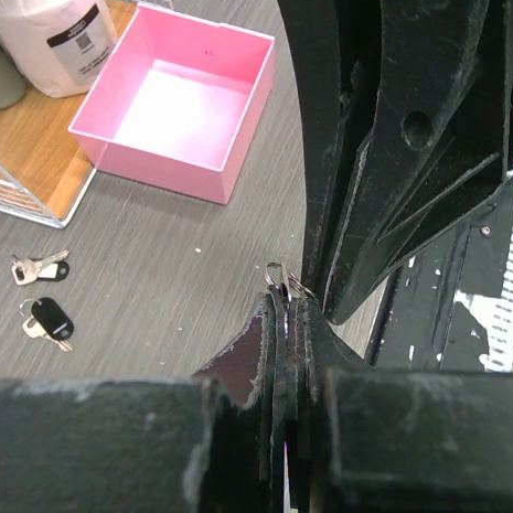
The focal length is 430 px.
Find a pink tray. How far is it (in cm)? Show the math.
Position in the image: (169, 115)
Opposite edges: (149, 183), (195, 18)
Apparent span = √((195 − 149)² + (183 − 18)²) = 171 px
Physical span ≈ 17.9 cm
Depth = focal length × physical span ÷ apparent span = 430 × 17.9 ÷ 171 = 45.0 cm
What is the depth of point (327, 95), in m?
0.12
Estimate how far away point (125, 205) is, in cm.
44.8
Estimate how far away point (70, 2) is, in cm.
39.2
